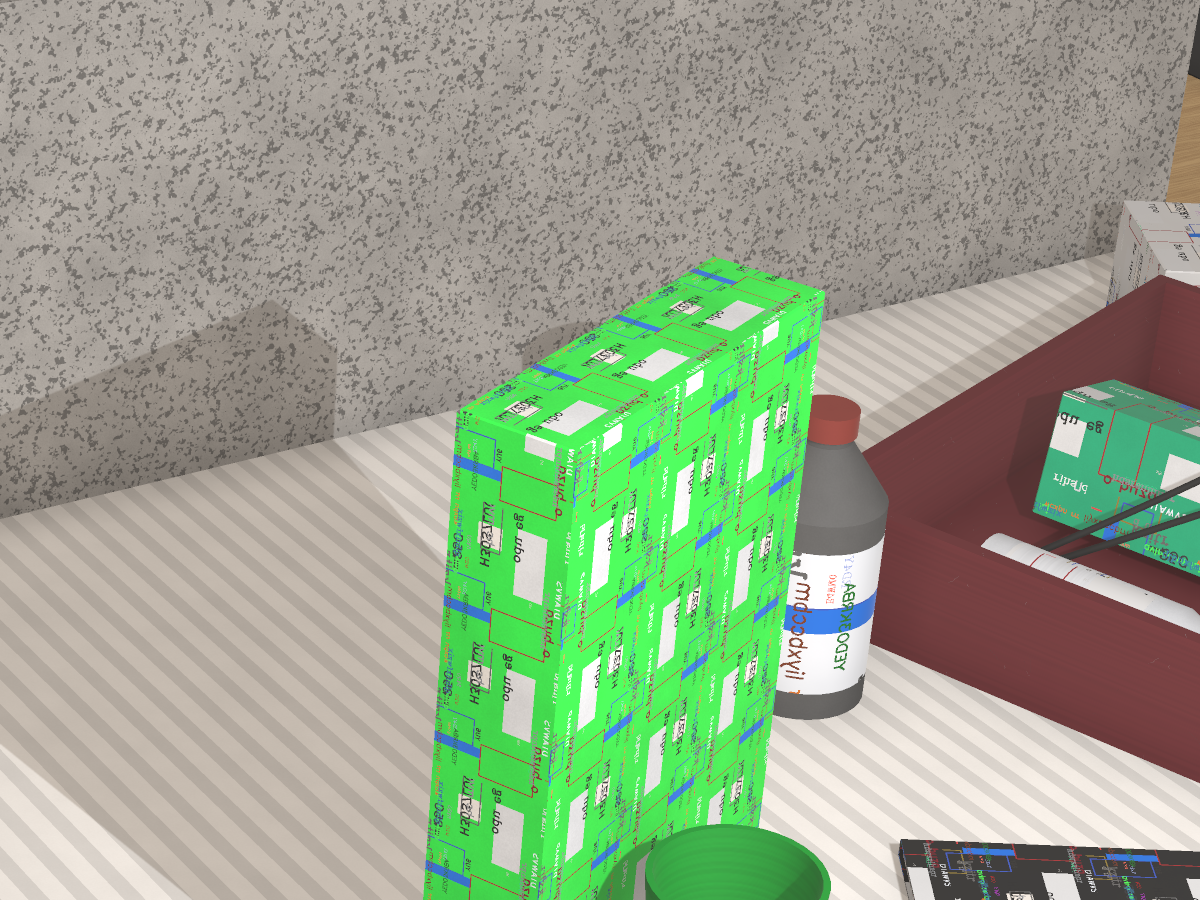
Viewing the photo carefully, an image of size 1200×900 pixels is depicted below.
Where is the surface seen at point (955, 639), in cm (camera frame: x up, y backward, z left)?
(-9.8, -167.7, -18.4)

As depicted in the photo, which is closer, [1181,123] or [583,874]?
[583,874]

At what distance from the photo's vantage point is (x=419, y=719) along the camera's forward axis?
1607 mm

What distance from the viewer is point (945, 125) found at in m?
2.07

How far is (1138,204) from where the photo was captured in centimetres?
209.5

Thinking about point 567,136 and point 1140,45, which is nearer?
point 567,136

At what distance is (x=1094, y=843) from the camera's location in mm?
1557

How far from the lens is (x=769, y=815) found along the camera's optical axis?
1555mm

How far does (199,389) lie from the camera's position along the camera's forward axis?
1799mm

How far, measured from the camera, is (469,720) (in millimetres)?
1266

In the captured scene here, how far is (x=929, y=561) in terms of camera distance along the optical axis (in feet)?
5.48

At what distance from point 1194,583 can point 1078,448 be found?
3.87 inches

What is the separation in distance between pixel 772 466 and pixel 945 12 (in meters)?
0.75

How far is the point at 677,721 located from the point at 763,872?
0.235 ft

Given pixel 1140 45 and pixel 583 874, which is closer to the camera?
pixel 583 874

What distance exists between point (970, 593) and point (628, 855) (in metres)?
0.38

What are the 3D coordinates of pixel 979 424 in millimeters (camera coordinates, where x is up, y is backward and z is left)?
(14, -1834, -215)
